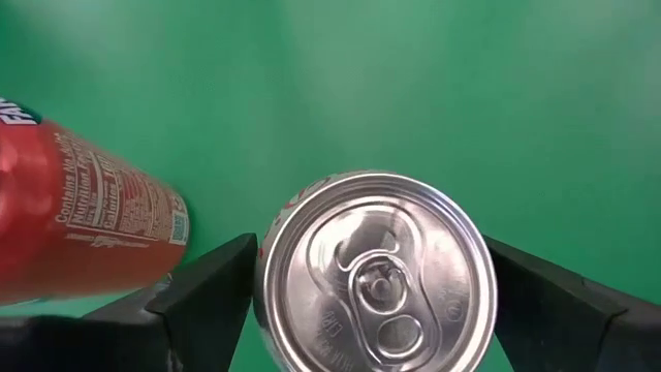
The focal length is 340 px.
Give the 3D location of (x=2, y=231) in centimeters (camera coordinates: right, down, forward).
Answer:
(-7.8, 1.0, 7.8)

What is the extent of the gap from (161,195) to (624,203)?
267mm

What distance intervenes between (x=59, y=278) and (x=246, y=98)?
5.67 inches

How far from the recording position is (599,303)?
0.06 metres

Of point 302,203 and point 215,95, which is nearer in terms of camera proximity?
point 302,203

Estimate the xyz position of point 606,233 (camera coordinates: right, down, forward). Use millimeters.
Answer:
(167, 27, 202)

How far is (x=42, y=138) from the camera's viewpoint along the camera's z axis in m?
0.09

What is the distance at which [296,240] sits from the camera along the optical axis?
0.09 meters

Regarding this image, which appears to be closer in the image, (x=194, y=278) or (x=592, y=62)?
(x=194, y=278)

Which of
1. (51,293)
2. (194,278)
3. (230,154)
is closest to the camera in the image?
(194,278)

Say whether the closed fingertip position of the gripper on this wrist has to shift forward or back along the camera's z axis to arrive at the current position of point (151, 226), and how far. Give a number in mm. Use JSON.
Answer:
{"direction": "forward", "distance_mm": 29}

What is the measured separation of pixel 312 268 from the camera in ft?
0.28

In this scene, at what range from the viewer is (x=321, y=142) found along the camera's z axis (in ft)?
0.68

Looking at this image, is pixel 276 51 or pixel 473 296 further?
pixel 276 51

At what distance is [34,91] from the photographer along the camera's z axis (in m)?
0.21

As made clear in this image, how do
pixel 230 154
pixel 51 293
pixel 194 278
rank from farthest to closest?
1. pixel 230 154
2. pixel 51 293
3. pixel 194 278

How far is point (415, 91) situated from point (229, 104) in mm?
121

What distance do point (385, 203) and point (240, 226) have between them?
0.13 m

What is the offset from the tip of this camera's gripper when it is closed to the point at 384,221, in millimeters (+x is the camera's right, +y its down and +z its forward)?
(3, -11, -21)

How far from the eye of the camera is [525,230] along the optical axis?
0.657 ft

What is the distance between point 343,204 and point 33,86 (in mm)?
237

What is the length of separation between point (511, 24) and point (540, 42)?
24 millimetres

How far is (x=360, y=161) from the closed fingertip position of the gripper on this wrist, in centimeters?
10.4

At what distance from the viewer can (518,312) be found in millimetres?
81

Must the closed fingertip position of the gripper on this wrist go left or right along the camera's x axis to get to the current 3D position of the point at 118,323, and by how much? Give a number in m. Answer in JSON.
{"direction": "left", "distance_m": 0.040}

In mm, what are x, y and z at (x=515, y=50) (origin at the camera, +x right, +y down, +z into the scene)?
(128, -98, 233)

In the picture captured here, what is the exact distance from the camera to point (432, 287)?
3.35 inches
